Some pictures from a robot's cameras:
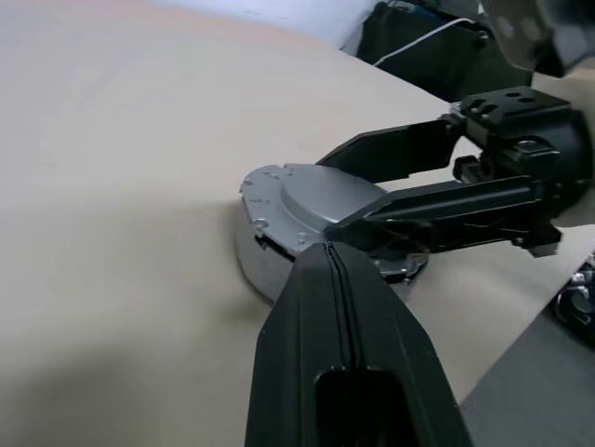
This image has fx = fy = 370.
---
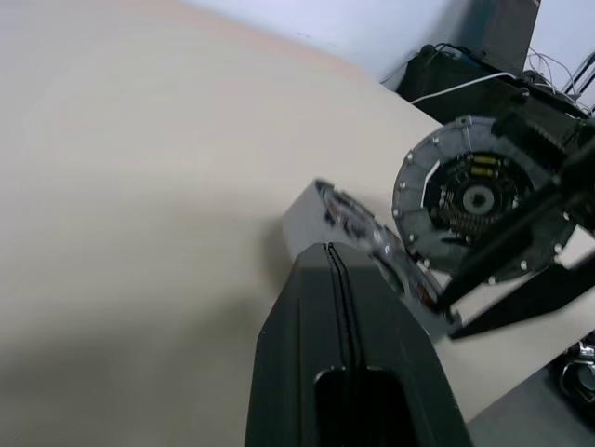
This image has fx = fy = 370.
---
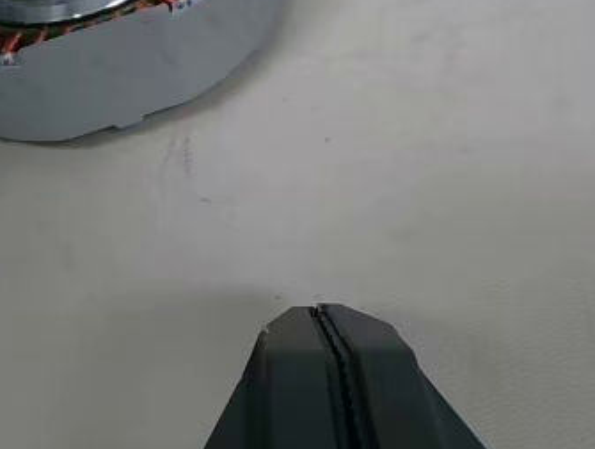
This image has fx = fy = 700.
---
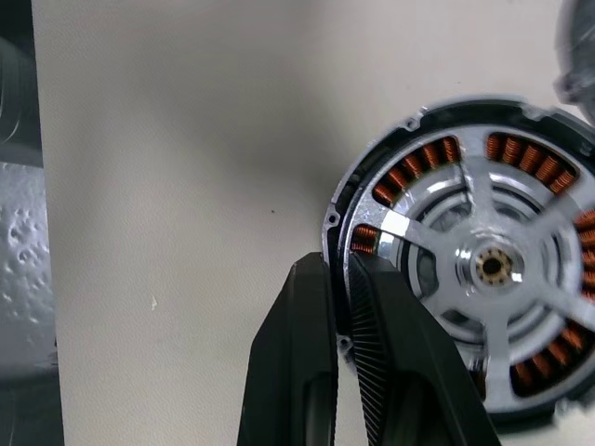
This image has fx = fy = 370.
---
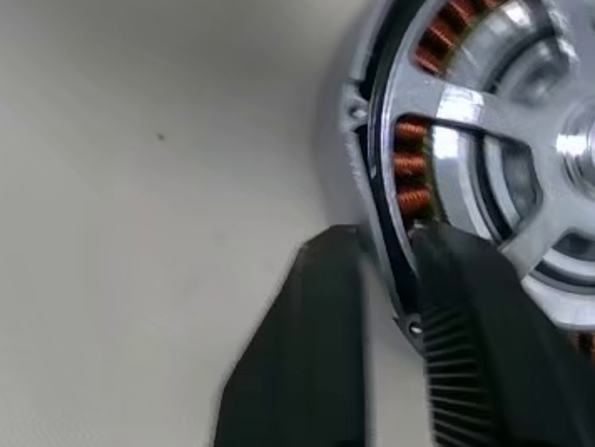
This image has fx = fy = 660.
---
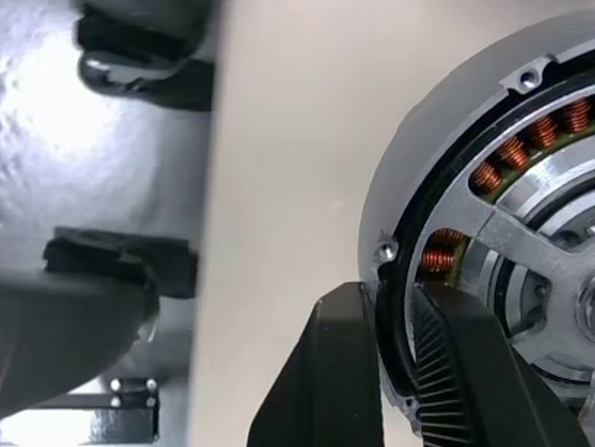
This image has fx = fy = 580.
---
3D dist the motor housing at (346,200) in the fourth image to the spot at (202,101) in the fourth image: 62 millimetres
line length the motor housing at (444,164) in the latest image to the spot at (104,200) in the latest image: 737 millimetres
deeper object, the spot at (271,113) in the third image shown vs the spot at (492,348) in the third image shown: the spot at (271,113) in the third image shown
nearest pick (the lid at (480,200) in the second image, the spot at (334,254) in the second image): the spot at (334,254) in the second image
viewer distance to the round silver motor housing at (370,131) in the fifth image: 111 millimetres
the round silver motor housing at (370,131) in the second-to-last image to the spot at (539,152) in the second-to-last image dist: 29 millimetres
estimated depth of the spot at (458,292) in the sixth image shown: 83 millimetres
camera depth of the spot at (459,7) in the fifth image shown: 113 millimetres
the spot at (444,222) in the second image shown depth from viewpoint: 179 millimetres
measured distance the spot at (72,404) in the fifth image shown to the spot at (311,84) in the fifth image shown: 71 millimetres
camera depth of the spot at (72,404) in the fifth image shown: 115 millimetres
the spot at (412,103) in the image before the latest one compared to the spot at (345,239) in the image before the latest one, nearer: the spot at (345,239) in the image before the latest one
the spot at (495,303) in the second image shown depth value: 149 millimetres
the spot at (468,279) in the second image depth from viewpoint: 150 millimetres
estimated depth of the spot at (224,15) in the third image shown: 144 millimetres
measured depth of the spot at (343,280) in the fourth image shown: 91 millimetres
